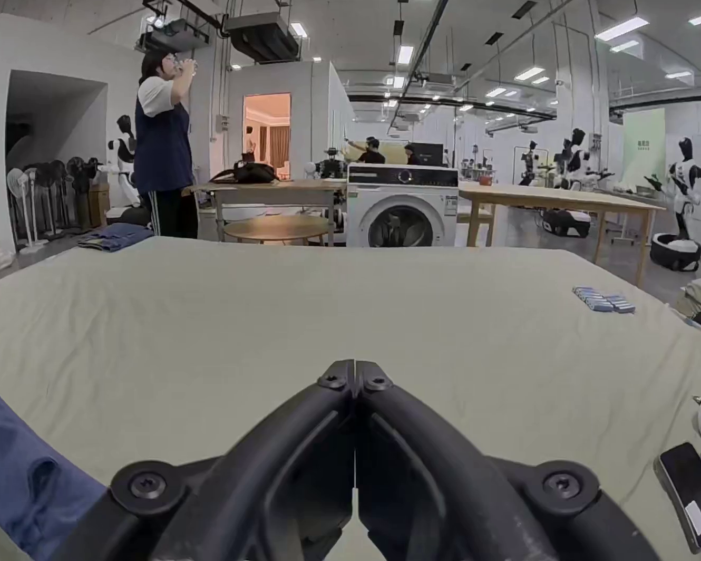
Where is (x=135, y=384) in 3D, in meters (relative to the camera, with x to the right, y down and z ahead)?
(-0.305, 0.162, 0.349)

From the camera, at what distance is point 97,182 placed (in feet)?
11.260

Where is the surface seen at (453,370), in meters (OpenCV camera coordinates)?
(0.152, 0.139, 0.424)

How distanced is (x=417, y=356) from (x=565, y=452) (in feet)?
0.870

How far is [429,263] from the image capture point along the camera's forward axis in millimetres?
885

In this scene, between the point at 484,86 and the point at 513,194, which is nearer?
the point at 513,194

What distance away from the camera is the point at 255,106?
19.006 ft

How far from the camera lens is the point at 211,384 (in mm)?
379

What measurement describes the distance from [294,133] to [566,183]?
5302 millimetres

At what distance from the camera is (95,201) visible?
345.5cm

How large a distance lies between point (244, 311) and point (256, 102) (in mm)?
6844

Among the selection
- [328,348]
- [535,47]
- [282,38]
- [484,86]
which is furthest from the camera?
[484,86]

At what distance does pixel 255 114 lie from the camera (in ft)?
19.267

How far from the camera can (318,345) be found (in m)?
0.489

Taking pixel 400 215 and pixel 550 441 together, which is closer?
pixel 550 441

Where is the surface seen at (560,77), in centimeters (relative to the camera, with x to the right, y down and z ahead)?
(471.5, -425.6, 444.7)

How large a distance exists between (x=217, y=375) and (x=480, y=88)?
908.3 centimetres

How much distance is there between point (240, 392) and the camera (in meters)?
0.373

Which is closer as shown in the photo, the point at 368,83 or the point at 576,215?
the point at 576,215

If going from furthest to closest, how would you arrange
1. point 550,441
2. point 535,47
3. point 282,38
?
1. point 535,47
2. point 282,38
3. point 550,441

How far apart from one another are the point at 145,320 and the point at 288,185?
1.252 m

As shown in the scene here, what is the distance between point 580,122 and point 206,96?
310.53 inches

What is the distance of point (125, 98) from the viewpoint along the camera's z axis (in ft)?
11.398
